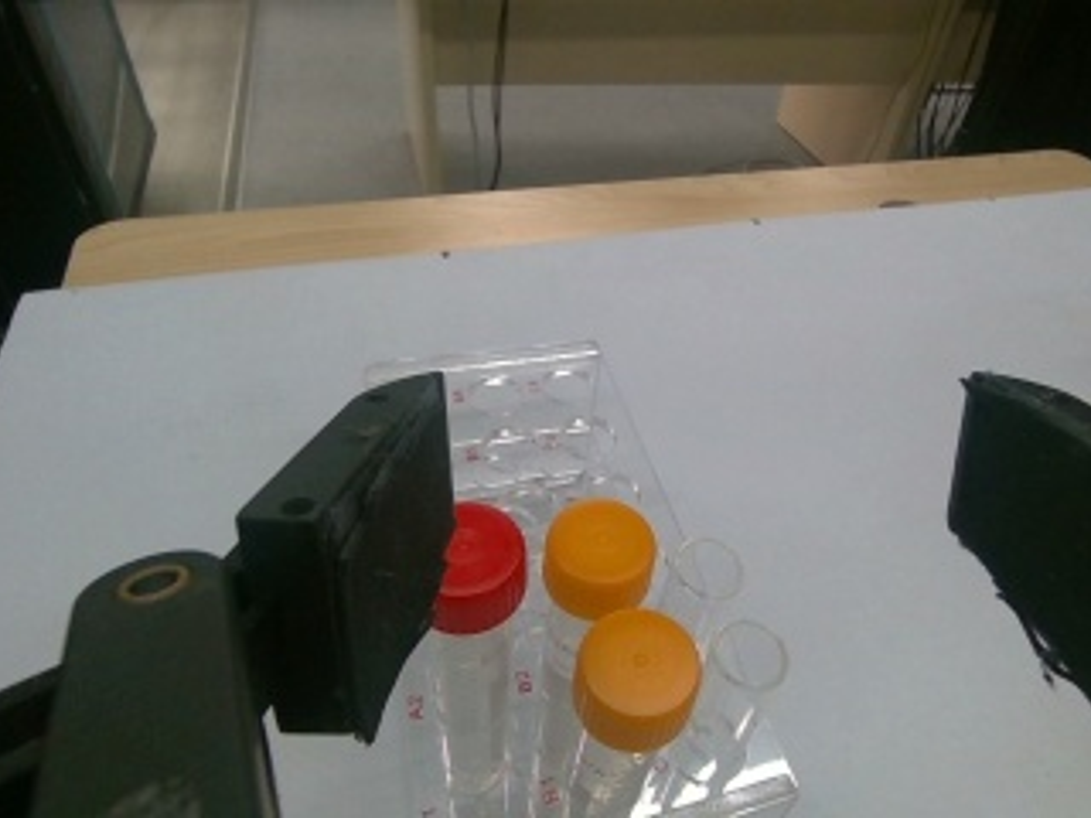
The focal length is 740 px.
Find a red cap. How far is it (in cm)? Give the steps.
Position in the image: (485, 584)
Opposite edges: (473, 631), (497, 514)
Apparent size = √((497 − 473)² + (631 − 514)²) = 119 px
Real size ≈ 2.0 cm
Depth = focal length × real size ÷ apparent size = 740 × 2.0 ÷ 119 = 12.4 cm
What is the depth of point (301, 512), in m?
0.068
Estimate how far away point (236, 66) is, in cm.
227.1
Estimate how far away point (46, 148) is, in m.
1.151
